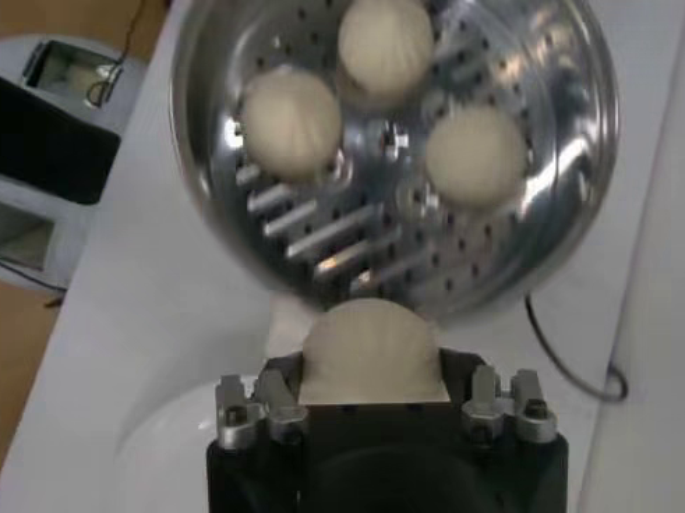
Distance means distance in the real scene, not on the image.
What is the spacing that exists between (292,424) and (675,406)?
52.1cm

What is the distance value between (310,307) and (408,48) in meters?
0.203

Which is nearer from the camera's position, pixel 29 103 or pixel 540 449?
pixel 540 449

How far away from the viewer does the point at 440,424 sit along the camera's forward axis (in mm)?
149

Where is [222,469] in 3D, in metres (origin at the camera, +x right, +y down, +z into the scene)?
(-0.036, 0.063, 0.137)

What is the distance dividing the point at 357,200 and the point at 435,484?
260 millimetres

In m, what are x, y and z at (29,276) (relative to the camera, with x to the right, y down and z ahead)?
(-0.676, 0.044, 1.016)

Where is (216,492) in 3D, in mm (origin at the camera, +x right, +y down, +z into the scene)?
(-37, 70, 135)

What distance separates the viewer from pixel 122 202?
50.7cm

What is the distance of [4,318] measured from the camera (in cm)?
122.9

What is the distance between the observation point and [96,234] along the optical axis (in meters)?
0.503

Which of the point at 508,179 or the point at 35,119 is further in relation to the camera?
the point at 35,119

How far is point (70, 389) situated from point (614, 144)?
1.777ft

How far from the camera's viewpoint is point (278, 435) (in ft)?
0.486

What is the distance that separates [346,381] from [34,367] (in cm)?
128.7

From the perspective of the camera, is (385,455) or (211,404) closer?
(385,455)

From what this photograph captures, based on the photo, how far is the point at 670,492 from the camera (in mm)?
475

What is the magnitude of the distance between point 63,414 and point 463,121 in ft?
1.578

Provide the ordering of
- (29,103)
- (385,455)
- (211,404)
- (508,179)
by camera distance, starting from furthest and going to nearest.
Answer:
1. (29,103)
2. (211,404)
3. (508,179)
4. (385,455)

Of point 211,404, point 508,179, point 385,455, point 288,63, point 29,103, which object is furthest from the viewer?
point 29,103

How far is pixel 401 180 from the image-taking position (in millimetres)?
359

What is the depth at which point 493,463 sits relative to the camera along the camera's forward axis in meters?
0.133

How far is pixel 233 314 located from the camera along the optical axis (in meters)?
0.496
